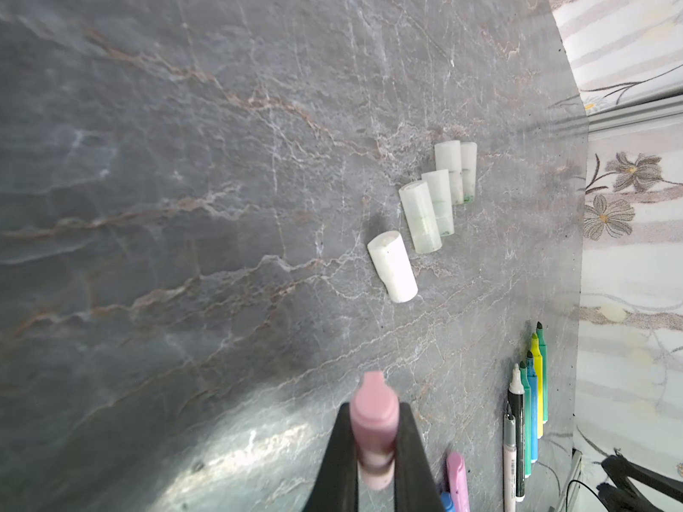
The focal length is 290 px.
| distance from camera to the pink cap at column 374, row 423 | 0.07m |
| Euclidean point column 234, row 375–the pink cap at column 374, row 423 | 0.05m |
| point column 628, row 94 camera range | 0.52m |
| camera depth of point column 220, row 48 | 0.09m |
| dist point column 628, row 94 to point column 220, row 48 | 0.81m |
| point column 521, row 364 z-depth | 0.28m |
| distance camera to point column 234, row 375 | 0.10m |
